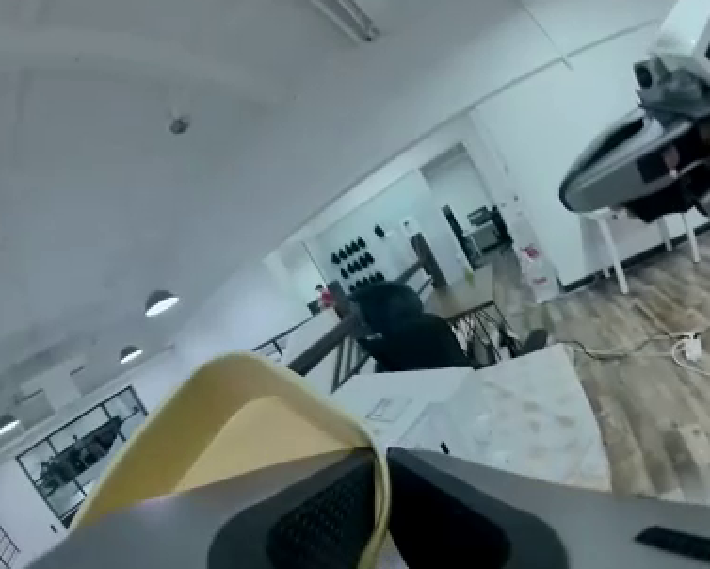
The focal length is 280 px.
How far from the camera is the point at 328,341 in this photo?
132.5cm

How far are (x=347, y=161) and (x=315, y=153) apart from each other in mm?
429

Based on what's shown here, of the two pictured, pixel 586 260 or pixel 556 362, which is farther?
pixel 586 260

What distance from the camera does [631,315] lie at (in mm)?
1569

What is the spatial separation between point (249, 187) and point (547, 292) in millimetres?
3980

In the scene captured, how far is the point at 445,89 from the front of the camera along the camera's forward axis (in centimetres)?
252.6

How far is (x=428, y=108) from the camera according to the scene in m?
2.650

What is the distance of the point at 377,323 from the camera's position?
969 millimetres

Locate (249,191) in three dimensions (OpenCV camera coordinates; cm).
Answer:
(-146.4, -130.1, 380.3)

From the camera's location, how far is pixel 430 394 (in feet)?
1.194

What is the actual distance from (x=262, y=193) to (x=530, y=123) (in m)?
3.266

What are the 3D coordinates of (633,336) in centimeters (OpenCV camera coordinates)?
(185.1, 31.6, 138.7)

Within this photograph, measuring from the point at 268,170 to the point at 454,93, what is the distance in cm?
241.5

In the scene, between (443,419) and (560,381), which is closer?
(443,419)

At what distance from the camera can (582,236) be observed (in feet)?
7.768

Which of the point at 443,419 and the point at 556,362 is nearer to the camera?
the point at 443,419

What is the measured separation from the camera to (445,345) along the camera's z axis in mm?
851

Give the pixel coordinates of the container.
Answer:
[238,426]
